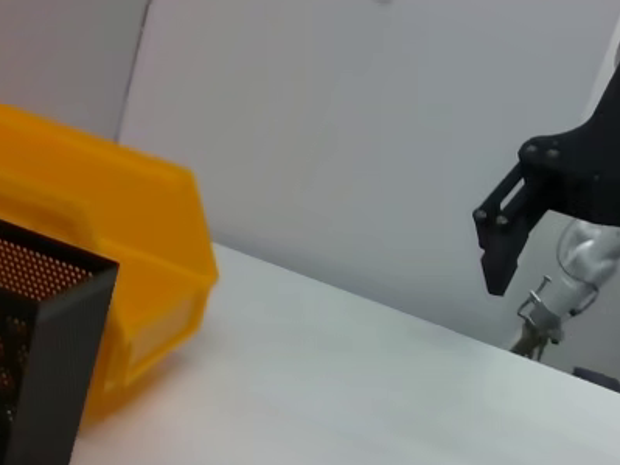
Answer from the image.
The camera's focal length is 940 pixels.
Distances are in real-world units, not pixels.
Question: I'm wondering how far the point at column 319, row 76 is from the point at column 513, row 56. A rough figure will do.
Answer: 17 centimetres

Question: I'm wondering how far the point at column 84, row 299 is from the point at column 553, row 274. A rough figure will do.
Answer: 180 centimetres

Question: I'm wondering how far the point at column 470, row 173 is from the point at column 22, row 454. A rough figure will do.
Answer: 55 centimetres

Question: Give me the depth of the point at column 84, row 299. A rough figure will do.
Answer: 40 centimetres

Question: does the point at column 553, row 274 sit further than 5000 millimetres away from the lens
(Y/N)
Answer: N

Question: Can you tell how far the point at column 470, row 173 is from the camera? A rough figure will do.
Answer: 85 centimetres

